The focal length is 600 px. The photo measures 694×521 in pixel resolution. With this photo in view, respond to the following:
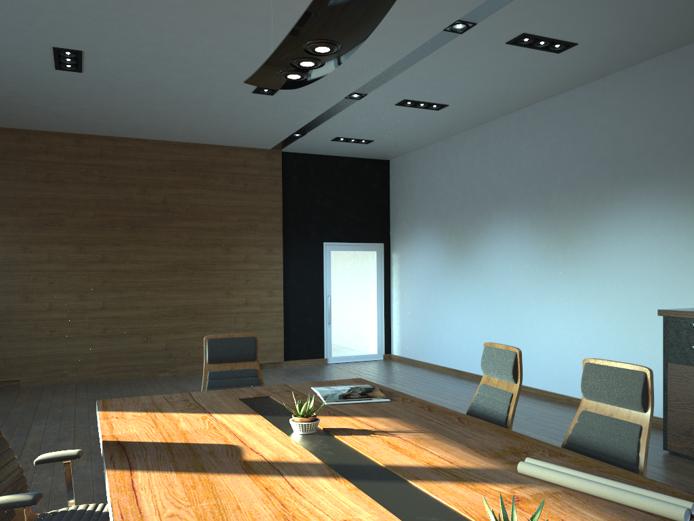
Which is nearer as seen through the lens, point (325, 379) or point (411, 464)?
point (411, 464)

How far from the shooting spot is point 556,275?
7315 millimetres

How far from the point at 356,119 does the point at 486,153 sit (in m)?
1.91

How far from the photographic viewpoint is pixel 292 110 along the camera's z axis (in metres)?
7.81

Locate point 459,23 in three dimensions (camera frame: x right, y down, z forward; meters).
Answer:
(0.97, -2.28, 5.18)

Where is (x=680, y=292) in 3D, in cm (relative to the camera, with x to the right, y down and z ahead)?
(323, 4, 582)

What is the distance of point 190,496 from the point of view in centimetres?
203

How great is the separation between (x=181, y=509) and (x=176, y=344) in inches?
313

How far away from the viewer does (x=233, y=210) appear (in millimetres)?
9900

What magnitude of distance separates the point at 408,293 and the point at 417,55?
17.3 ft

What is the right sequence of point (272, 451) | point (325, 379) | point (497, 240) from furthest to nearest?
1. point (325, 379)
2. point (497, 240)
3. point (272, 451)

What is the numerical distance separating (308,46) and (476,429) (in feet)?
6.28

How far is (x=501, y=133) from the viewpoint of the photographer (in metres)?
8.22

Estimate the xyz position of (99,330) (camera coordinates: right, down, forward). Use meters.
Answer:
(-3.74, 0.64, 9.09)

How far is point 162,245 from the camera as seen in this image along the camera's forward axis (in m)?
9.45

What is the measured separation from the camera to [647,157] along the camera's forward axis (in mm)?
6124

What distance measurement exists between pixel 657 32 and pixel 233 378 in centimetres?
479

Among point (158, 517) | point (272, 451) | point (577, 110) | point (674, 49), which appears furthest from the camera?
point (577, 110)

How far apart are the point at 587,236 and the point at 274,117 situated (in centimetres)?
430

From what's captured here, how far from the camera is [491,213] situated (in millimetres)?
8462

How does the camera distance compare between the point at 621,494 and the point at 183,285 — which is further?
the point at 183,285

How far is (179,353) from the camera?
31.4 ft
